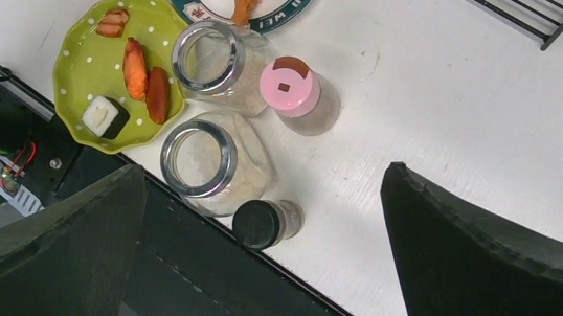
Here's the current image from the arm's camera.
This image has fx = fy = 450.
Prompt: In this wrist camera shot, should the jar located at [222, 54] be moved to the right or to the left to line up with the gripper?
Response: Right.

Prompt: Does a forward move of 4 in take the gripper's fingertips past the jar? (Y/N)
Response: N.

